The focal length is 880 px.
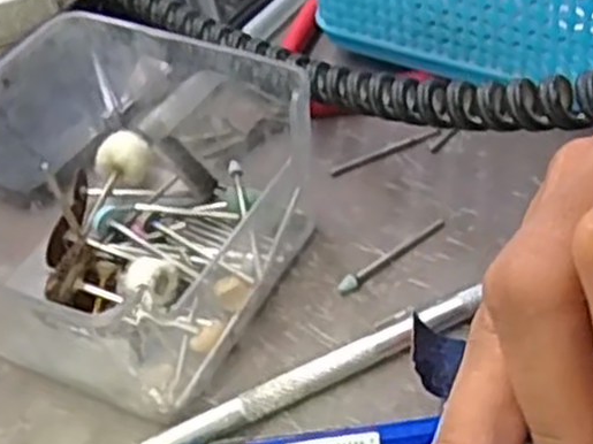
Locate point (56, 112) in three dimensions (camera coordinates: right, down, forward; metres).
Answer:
(-0.077, -0.037, 0.304)

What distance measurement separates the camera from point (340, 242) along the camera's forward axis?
29.2 centimetres

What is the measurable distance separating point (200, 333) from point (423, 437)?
0.07 meters

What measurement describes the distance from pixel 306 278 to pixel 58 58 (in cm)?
10.7

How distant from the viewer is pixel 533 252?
0.15m

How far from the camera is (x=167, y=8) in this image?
1.185 ft

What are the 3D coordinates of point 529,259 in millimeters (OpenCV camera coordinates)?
(41, 6, 151)

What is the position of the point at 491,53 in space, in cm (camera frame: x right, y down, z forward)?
(6.9, -6.0, 30.2)

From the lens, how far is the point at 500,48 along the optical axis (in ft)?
0.98

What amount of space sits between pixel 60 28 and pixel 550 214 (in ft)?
0.62

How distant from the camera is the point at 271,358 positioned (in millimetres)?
267

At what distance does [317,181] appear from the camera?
31.2 centimetres

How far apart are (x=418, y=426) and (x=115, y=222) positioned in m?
0.12

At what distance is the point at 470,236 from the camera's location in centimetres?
28.3

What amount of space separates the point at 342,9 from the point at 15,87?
0.385ft

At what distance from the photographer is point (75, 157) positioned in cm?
31.4

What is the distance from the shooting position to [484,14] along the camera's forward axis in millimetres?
294
